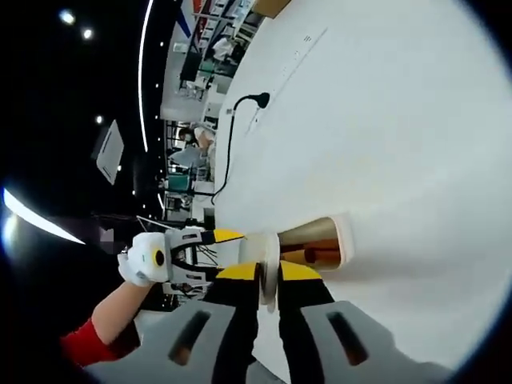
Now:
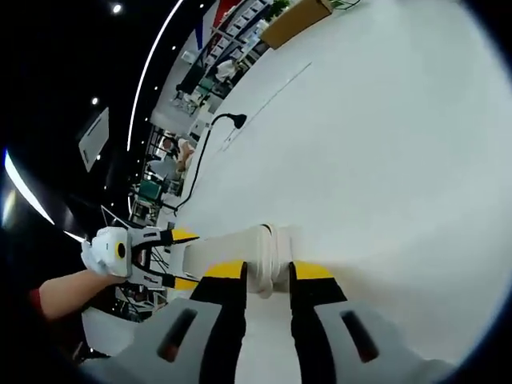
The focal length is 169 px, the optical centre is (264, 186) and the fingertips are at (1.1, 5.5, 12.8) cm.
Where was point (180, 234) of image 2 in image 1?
[223, 234]
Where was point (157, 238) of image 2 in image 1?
[198, 239]
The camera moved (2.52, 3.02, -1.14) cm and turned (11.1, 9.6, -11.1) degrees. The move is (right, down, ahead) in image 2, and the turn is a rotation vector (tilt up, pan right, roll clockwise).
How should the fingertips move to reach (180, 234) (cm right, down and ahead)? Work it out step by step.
In image 1: (223, 234)
Lens distortion: too large to triangulate
Depth ~ 25.6 cm
Right of the camera ~ -14.4 cm
Down from the camera ~ 8.3 cm
Offset = (right, down, depth) - fingertips = (-14.4, 8.3, 25.6) - (1.1, 5.5, 12.8) = (-15.5, 2.8, 12.8) cm
Is that point where the fingertips would close? no
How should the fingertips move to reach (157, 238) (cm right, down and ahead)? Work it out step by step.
In image 1: (198, 239)
Lens distortion: too large to triangulate
Depth ~ 23.5 cm
Right of the camera ~ -18.2 cm
Down from the camera ~ 8.7 cm
Offset = (right, down, depth) - fingertips = (-18.2, 8.7, 23.5) - (1.1, 5.5, 12.8) = (-19.3, 3.2, 10.7) cm
Is that point where the fingertips would close? no
